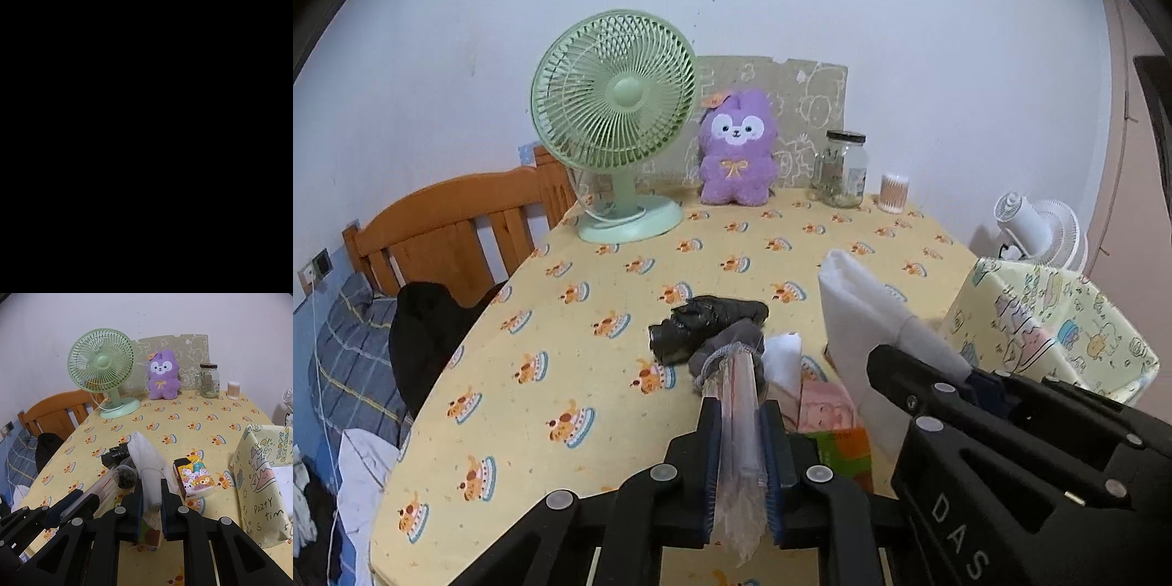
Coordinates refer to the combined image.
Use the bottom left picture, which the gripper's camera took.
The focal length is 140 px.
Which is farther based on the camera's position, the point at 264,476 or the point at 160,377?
the point at 160,377

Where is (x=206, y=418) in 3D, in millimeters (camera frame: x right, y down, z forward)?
(177, -65, 384)

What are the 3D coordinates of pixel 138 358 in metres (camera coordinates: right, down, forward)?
(-0.041, -0.382, 0.574)

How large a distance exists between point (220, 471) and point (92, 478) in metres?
0.256

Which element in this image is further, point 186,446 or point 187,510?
point 186,446

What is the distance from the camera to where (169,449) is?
302 mm

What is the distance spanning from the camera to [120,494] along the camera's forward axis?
0.711 ft

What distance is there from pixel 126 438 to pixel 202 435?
0.197m

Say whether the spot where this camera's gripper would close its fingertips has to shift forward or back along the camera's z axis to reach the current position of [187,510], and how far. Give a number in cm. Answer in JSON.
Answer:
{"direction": "back", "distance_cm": 5.3}

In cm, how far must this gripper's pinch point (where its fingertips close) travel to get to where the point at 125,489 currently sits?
10.7

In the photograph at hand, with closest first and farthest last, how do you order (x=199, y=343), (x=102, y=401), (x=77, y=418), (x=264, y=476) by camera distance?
(x=264, y=476), (x=199, y=343), (x=102, y=401), (x=77, y=418)

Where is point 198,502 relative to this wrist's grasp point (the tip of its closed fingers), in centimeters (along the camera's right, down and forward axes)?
(7.6, 5.2, 6.1)

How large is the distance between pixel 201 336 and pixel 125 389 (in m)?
0.458

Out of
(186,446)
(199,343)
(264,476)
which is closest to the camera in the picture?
(264,476)

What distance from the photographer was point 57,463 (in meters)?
0.337

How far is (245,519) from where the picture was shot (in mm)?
123

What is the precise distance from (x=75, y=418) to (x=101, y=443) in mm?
570

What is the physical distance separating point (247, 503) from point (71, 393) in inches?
34.38

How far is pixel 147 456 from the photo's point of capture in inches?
4.85

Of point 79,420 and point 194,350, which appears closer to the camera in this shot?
point 194,350

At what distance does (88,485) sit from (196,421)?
0.324 metres

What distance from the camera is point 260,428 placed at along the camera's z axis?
151mm

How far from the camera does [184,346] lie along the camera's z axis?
1.647ft

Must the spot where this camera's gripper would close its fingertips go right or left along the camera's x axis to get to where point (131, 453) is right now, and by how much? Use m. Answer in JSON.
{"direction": "left", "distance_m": 0.019}

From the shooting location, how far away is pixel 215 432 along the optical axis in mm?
320

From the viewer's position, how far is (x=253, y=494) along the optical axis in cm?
11.5

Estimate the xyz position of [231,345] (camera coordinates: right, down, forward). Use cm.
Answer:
(38.2, -44.1, 43.6)
